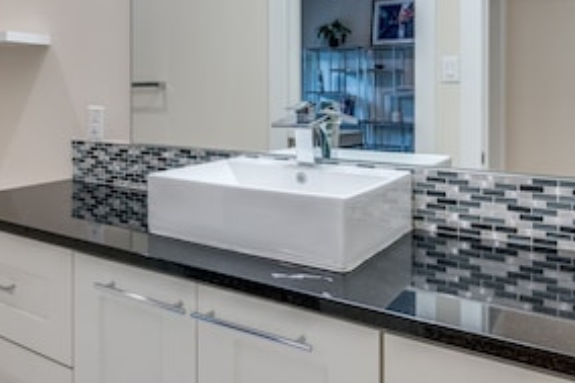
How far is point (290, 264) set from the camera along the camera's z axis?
1.19m

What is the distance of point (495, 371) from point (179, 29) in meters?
1.33

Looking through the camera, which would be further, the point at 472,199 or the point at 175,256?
the point at 472,199

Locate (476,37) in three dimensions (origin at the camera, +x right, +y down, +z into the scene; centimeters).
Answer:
(43, -36, 143)

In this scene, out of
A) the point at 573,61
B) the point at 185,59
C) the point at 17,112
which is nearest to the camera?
the point at 573,61

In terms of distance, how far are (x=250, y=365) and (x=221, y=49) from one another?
38.8 inches

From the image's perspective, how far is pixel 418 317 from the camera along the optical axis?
3.15 feet

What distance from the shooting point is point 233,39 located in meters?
1.75

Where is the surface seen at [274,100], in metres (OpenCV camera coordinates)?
(-0.04, -0.26, 1.70)

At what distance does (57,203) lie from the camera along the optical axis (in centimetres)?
167

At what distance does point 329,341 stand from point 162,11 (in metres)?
1.23

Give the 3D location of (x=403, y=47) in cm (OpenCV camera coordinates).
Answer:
(28, -36, 151)

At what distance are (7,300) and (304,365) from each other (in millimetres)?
831

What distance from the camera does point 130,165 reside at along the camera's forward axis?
1963mm

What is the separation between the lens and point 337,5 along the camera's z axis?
5.12ft

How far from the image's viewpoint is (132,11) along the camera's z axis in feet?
6.17

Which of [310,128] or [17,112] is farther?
[17,112]

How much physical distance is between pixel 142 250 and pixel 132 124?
0.82 m

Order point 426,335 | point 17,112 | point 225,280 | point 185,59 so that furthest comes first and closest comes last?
point 17,112 → point 185,59 → point 225,280 → point 426,335

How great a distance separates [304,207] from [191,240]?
299 millimetres

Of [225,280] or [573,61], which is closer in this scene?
[225,280]

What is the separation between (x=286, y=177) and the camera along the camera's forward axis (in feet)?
5.30

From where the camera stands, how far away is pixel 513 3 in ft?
4.59
